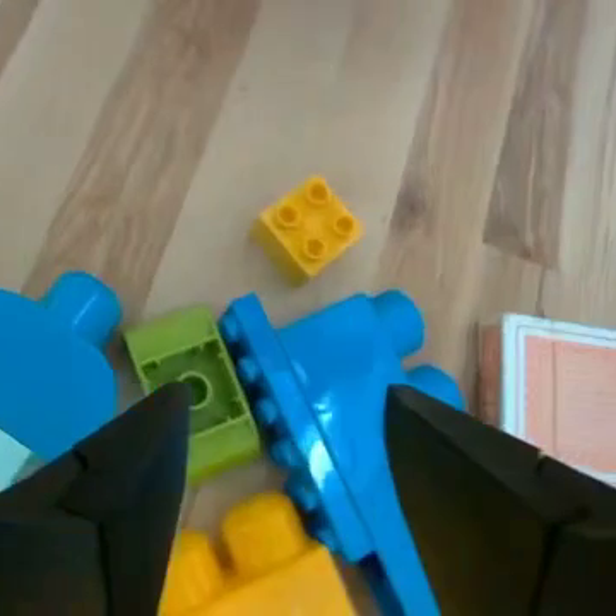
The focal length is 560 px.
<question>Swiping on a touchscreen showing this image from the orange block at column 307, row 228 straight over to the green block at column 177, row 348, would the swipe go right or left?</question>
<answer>left</answer>
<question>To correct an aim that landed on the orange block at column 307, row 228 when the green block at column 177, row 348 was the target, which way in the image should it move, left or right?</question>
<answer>left</answer>
